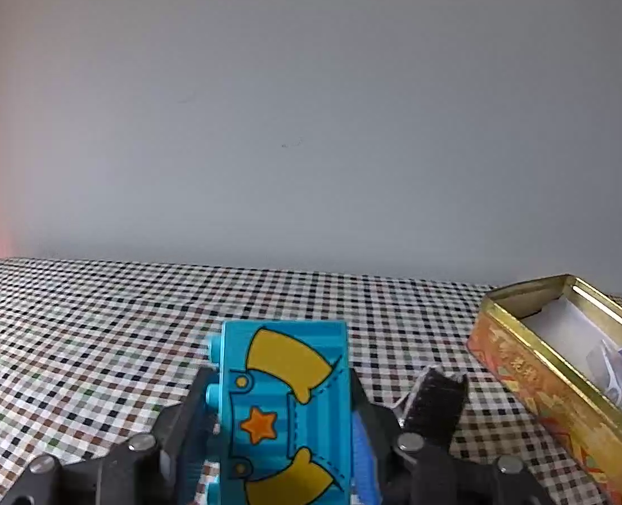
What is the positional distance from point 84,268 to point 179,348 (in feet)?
0.699

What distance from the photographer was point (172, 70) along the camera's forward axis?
0.323 m

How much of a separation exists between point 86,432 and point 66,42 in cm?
44.9

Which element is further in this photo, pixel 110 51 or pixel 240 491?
pixel 110 51

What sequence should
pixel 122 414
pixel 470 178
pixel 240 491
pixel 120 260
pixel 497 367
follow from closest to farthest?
pixel 240 491 → pixel 122 414 → pixel 497 367 → pixel 470 178 → pixel 120 260

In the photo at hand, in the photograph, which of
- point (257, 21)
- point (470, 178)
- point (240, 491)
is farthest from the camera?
point (470, 178)

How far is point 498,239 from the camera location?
390mm

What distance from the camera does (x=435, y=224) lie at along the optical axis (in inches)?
15.17

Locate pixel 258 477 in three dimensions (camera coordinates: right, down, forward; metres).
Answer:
(-0.013, 0.060, 0.077)

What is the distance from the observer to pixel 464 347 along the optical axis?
0.277m

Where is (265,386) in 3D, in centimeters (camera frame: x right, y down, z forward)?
(-1.2, 3.7, 9.0)

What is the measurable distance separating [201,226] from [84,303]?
0.529 feet

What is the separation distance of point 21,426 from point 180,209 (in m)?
0.292

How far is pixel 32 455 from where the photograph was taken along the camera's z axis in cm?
12.6

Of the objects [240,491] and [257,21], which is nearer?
[240,491]

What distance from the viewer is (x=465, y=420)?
0.652 feet

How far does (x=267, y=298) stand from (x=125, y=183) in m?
0.230

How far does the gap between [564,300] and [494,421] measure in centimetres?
23.4

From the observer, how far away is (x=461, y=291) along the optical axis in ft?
1.237

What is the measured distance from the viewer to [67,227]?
0.388 meters

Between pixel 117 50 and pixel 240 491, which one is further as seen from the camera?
pixel 117 50

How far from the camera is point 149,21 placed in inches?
11.71

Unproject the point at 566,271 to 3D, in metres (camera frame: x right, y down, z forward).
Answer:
(0.378, 0.015, 0.404)
